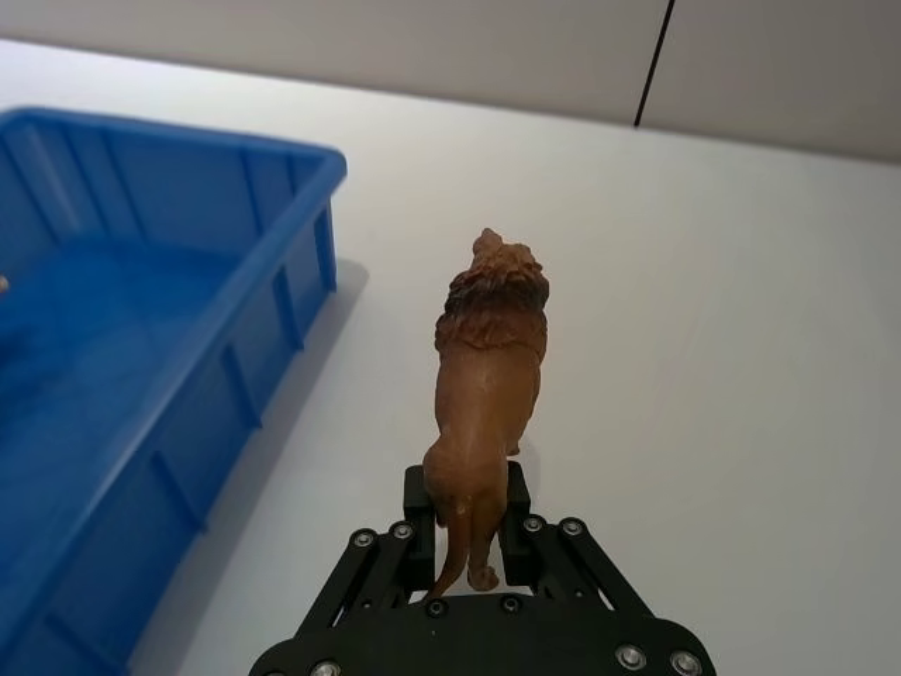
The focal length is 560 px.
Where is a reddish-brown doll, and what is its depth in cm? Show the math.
Position in the image: (486, 375)
Edge pixels: (436, 411), (528, 419)
Size in pixels = √((528 - 436)² + (419 - 411)²) = 92 px
Physical size ≈ 2.6 cm
Distance = focal length · physical size / size in pixels = 560 · 2.6 / 92 = 15.8 cm
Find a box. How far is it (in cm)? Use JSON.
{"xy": [141, 324], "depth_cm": 27.0}
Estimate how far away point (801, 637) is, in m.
0.19
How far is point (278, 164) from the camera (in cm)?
26.5
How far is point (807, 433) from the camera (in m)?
0.25
